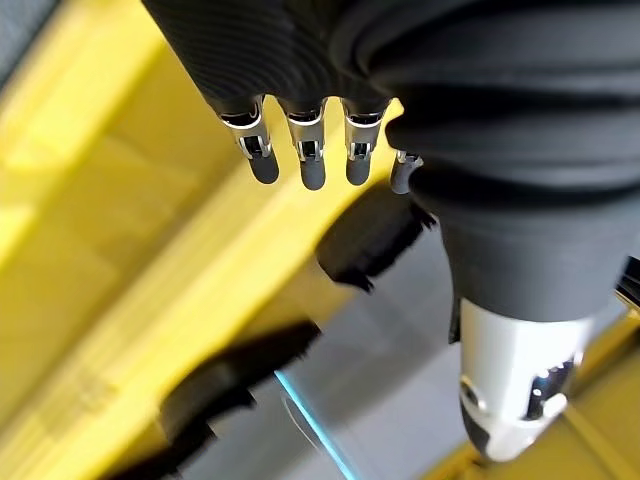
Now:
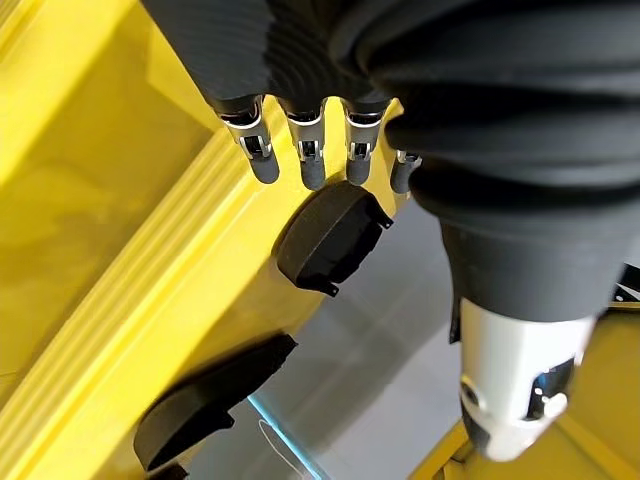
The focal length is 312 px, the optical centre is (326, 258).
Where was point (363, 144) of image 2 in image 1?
on the gripper
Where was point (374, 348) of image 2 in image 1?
[403, 341]
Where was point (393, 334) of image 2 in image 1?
[424, 329]
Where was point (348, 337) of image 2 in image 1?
[377, 327]
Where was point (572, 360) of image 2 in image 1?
on the gripper
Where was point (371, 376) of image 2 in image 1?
[397, 368]
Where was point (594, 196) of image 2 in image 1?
on the gripper
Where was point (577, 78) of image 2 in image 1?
on the gripper
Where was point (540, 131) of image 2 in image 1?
on the gripper
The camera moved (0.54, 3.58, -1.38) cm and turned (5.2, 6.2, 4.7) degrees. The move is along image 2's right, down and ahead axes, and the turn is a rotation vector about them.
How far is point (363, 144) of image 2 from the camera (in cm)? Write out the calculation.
Match in image 1: it moves with the camera, so can't triangulate
Depth by eye ≈ 15.9 cm
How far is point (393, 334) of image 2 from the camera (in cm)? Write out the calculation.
Match in image 1: (424, 329)
Lens distortion: small
Corrected for the turn = (424, 329) rotated by (-5.2, -6.2, -4.7) degrees = (396, 350)
Disparity in y = 350 − 334 = 16 px
Pixels from centre = 350 − 258 = 92 px
Depth = (focal length × move down − pixels from centre × move ahead) ÷ disparity = (312 × 3.58 − 92 × (-1.38)) ÷ 16 = (1116.96 − (-126.96)) ÷ 16 = 1243.92 ÷ 16 = 77.7 cm
